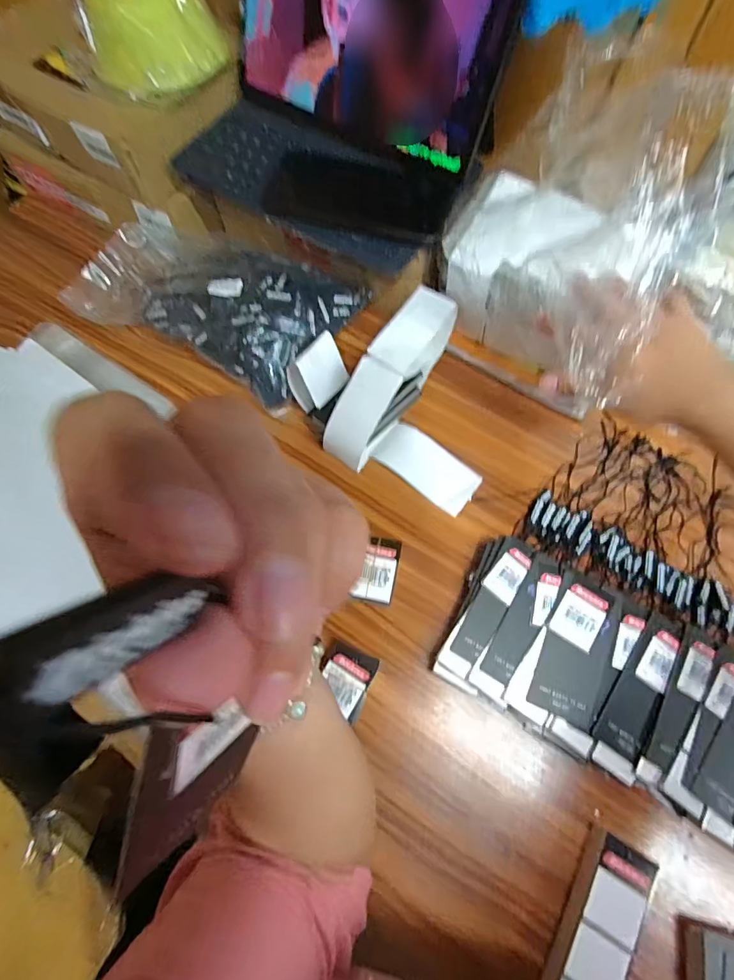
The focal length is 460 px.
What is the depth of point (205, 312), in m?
0.449
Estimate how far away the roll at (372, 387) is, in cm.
43.2
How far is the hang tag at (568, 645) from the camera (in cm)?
36.0
